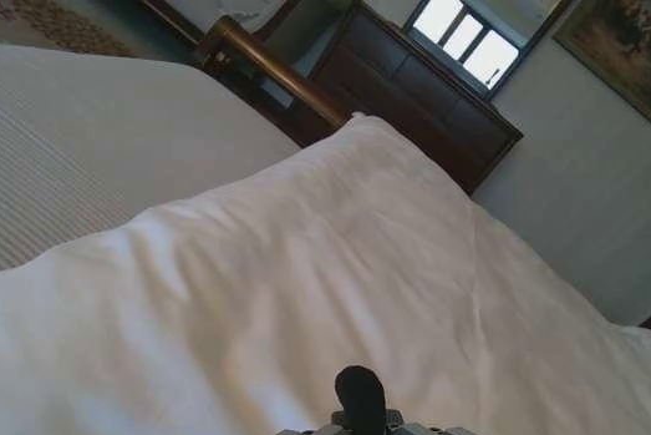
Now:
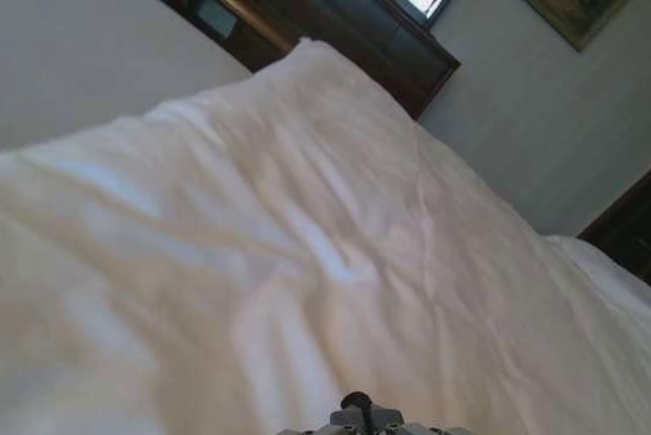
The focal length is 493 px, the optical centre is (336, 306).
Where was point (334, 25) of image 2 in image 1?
[392, 96]
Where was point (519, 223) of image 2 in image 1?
[592, 320]
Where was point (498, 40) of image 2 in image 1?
[563, 112]
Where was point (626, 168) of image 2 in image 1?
out of view
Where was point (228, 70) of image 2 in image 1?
[273, 144]
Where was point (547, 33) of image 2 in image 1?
[616, 105]
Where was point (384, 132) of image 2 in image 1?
[434, 222]
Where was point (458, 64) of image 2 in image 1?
[521, 135]
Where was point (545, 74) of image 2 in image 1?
[614, 146]
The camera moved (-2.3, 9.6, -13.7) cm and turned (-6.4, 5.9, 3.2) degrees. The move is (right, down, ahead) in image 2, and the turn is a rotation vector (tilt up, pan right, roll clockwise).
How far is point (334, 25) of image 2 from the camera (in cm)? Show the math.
Match in image 1: (392, 96)
Lens distortion: small
With the camera's turn undone = (392, 96) rotated by (6.4, -5.9, -3.2) degrees = (329, 27)
Disparity in x = 329 − 334 = -5 px, too small to triangulate
Estimated depth ≈ 272.7 cm
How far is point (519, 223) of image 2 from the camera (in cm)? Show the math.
Match in image 1: (592, 320)
Lens distortion: small
With the camera's turn undone = (592, 320) rotated by (6.4, -5.9, -3.2) degrees = (530, 253)
Disparity in y = 253 − 223 = 30 px
Pixels from centre = 253 − 306 = -53 px
Depth = (focal length × move down − pixels from centre × move ahead) / disparity = (493 × 9.6 − (-53) × (-13.7)) / 30 = (4732.8 − 726.1) / 30 = 4006.7 / 30 = 133.6 cm
